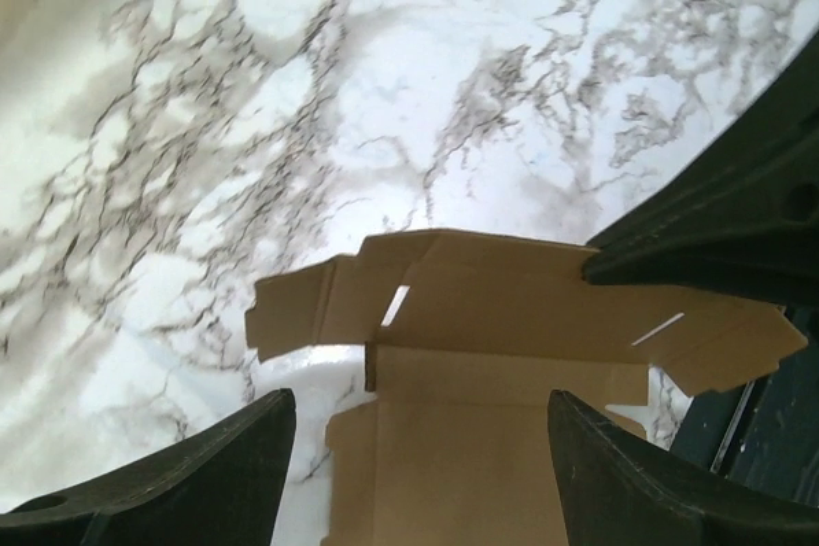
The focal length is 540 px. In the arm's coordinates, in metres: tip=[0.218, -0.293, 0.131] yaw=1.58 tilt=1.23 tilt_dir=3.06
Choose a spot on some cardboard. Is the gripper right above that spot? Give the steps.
Cardboard: at (446, 513)
Spot straight below the gripper: (375, 453)
Offset right in the picture ≈ 0.035 m
Offset up in the picture ≈ -0.026 m
Picture right, in the arm's axes = (cos(yaw), sin(yaw)) = (cos(1.58), sin(1.58)) = (-0.009, 1.000)
Picture up, in the arm's axes = (-sin(yaw), cos(yaw)) = (-1.000, -0.009)
Move = offset right · picture right + offset up · picture up = 0.035 · (-0.009, 1.000) + (-0.026) · (-1.000, -0.009) = (0.026, 0.035) m
Goal = tip + move = (0.218, -0.293) + (0.026, 0.035) = (0.244, -0.258) m
Distance to move = √(0.026² + 0.035²) = 0.044 m
Lined up (within 0.02 m)? 0.044 ≥ 0.02, so no
